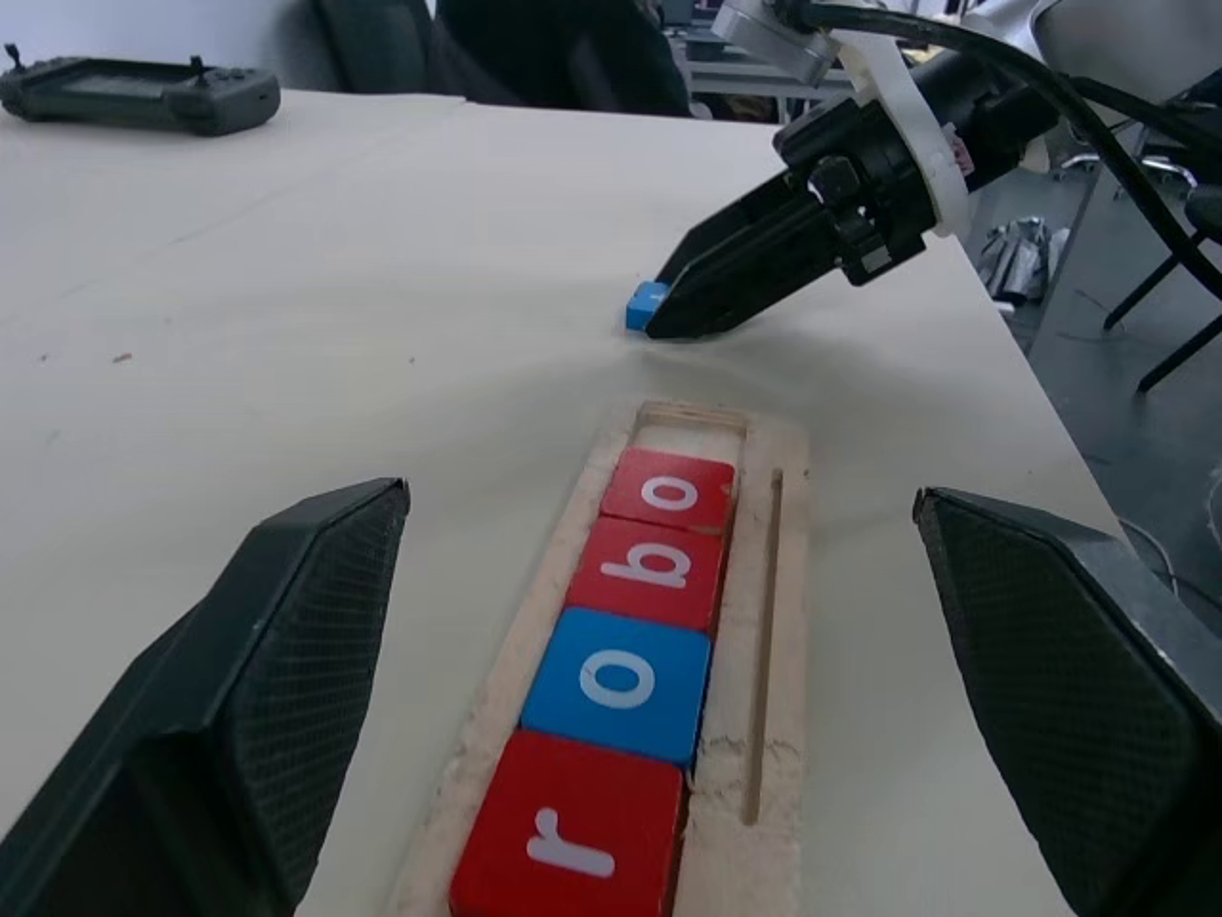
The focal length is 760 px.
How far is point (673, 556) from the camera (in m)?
0.193
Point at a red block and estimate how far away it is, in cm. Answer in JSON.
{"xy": [575, 830], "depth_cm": 13.2}
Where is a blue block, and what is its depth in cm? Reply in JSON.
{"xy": [621, 679], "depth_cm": 16.0}
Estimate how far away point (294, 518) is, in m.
0.080
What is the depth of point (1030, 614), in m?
0.076
